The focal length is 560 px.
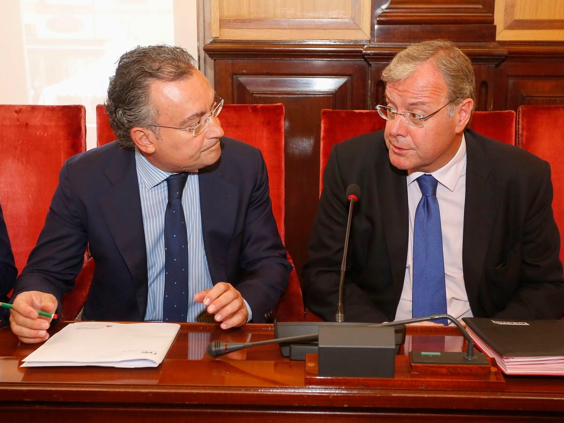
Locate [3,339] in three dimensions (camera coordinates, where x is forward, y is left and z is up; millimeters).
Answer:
(1193, 587, -271)

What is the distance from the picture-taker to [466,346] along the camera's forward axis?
1.12m

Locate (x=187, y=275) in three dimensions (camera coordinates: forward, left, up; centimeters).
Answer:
(164, 27, -19)

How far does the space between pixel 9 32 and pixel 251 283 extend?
6.66 feet

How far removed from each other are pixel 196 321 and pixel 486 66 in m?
1.60

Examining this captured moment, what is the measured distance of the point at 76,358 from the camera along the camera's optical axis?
3.45 ft

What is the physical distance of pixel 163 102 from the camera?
1545mm

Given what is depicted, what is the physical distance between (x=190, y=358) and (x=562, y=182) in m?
1.66

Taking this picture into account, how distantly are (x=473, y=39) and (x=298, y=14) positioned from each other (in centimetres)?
75

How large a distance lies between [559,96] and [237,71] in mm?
1409

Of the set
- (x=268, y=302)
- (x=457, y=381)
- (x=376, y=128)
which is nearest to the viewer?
(x=457, y=381)

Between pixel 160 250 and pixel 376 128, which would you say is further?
pixel 376 128

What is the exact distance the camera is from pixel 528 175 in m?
1.68

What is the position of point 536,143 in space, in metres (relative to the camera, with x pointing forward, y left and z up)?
(2.12, -0.96, 0.26)

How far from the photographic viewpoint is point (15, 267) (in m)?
1.73

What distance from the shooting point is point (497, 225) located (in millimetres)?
1654

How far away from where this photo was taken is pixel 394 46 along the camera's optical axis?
7.70ft

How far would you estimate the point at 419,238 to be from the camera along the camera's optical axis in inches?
65.7

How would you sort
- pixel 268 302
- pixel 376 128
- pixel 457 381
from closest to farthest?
pixel 457 381
pixel 268 302
pixel 376 128

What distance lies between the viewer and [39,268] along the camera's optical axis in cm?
155

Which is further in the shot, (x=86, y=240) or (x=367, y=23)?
(x=367, y=23)

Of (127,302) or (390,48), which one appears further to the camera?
(390,48)

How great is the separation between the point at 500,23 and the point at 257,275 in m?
1.61
